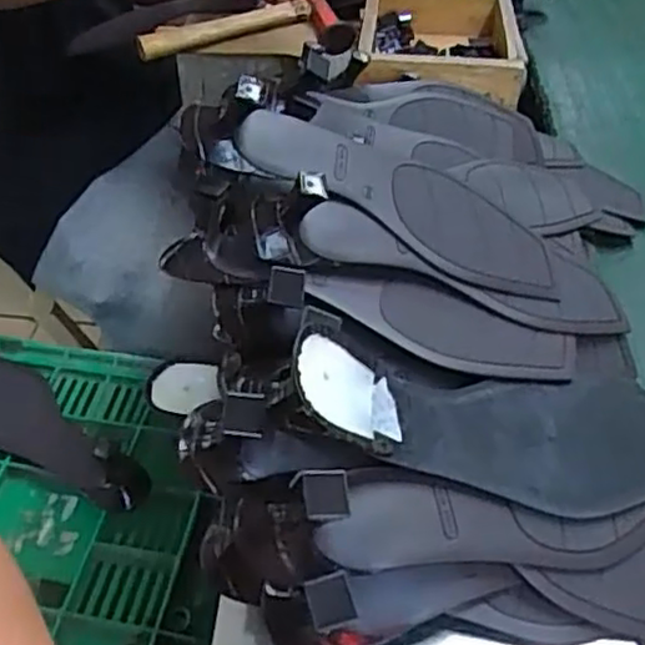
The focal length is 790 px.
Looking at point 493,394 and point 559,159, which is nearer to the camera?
point 493,394

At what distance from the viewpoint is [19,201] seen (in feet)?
3.388

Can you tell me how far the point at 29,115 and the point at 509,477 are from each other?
811 millimetres

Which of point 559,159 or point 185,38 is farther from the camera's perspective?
point 185,38

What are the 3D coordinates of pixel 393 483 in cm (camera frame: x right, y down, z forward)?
(3.3, 7.5, 39.0)

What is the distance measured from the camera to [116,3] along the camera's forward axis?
972mm

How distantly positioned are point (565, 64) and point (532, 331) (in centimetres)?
53.9

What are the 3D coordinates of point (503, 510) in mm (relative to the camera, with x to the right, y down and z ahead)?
(85, 88, 400)

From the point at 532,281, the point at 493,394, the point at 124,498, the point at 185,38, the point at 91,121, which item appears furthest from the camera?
the point at 91,121

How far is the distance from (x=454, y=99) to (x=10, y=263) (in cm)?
70.6

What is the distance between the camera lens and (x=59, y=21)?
3.169 feet

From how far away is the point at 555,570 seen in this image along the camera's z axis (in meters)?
0.399

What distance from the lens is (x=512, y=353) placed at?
1.479ft

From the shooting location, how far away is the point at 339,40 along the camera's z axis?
2.532 feet

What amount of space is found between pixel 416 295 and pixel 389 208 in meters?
0.059

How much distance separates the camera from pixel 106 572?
0.662m

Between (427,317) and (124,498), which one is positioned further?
(124,498)

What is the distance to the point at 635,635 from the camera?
403 millimetres

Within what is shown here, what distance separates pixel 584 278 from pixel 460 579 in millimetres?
227

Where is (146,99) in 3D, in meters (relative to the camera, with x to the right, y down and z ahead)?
(-0.229, -0.291, 0.980)

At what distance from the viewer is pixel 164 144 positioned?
3.232 ft

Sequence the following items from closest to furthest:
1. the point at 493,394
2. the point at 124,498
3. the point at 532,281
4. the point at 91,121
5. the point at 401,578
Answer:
the point at 401,578, the point at 493,394, the point at 532,281, the point at 124,498, the point at 91,121

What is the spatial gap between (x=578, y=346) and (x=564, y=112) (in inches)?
15.74
